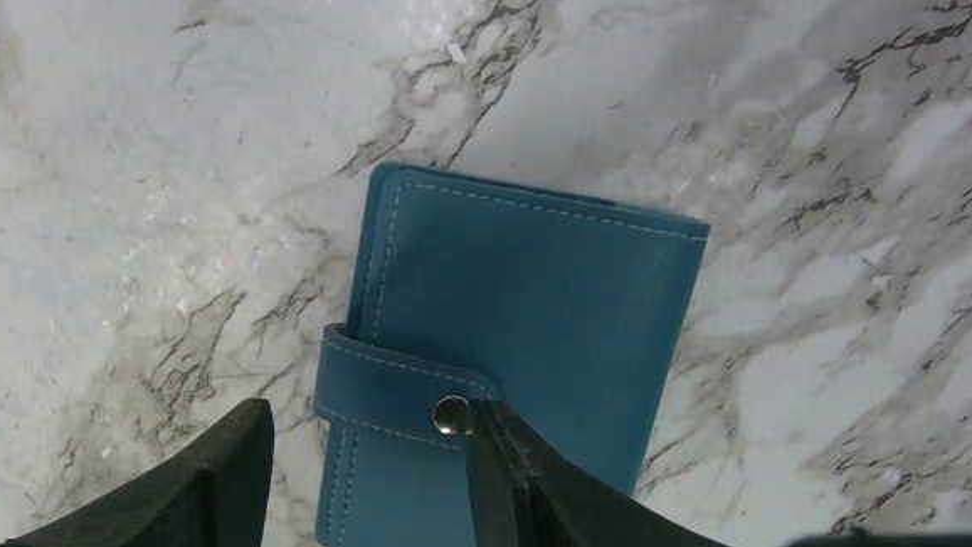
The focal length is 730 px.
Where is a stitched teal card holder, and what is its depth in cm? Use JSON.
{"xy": [520, 298], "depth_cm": 16.9}
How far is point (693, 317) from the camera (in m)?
0.180
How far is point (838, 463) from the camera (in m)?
0.187
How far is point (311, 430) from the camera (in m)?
0.196
